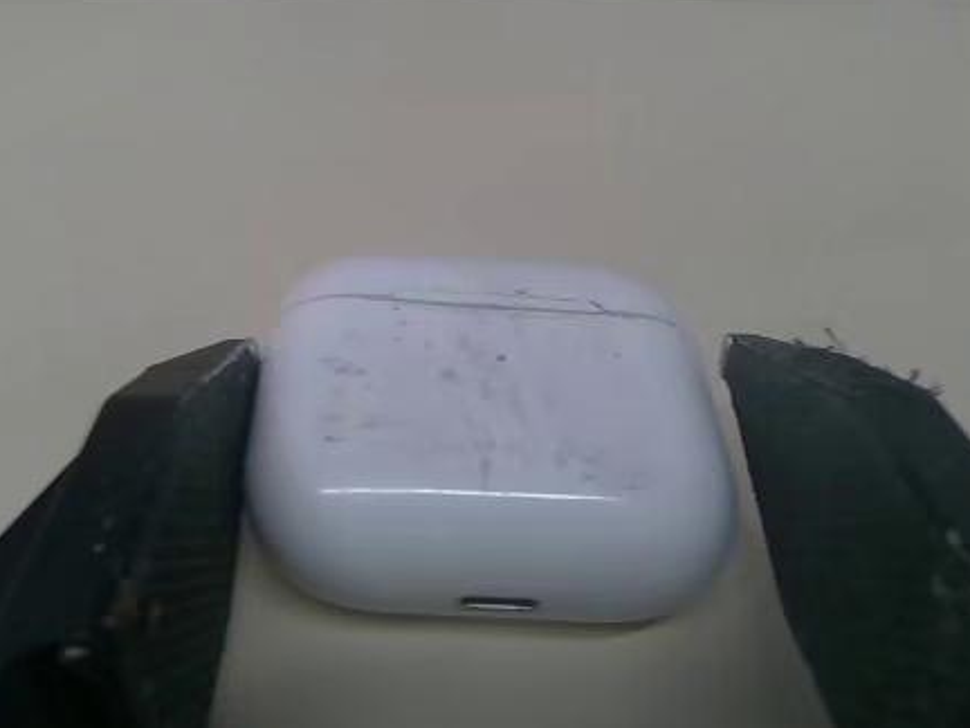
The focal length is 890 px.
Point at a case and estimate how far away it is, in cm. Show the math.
Location: (488, 439)
Endpoints: (254, 429), (722, 449)
Apparent size = √((722 − 254)² + (449 − 429)²) = 468 px
True size ≈ 4.9 cm
Depth = focal length × true size ÷ apparent size = 890 × 4.9 ÷ 468 = 9.3 cm
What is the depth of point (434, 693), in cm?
8.3
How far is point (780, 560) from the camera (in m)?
0.087
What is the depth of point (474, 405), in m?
0.092
